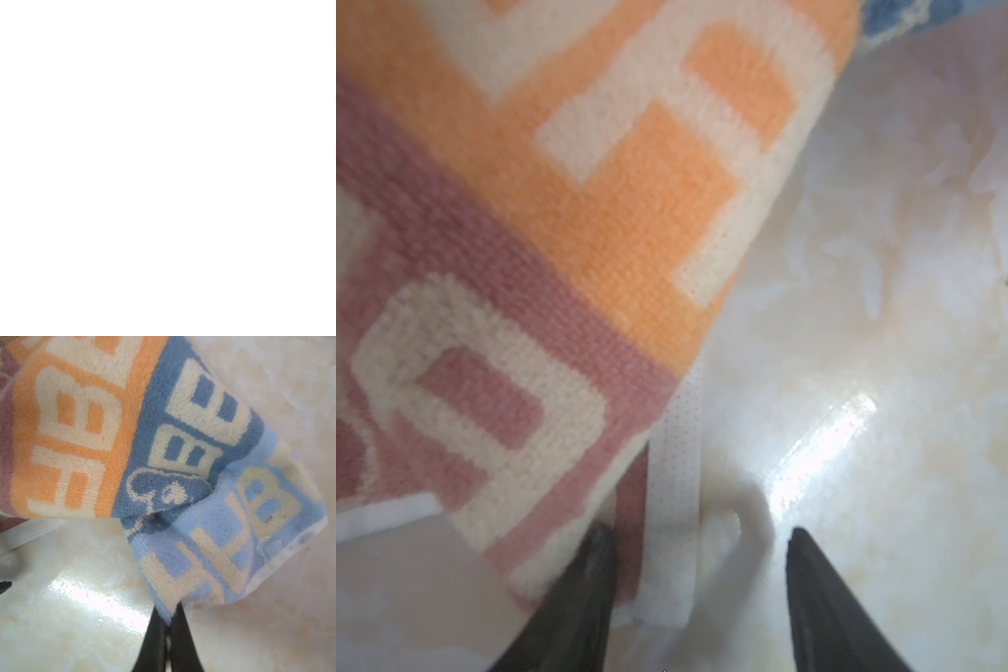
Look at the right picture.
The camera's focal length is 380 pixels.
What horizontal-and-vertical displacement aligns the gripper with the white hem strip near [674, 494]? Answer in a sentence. The lateral and vertical move bringing the gripper in line with the white hem strip near [674, 494] is 0.2 inches left and 0.5 inches up.
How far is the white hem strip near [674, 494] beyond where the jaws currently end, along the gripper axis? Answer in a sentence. The fingertips would draw even with the white hem strip near [674, 494] after a forward move of 0.3 inches.
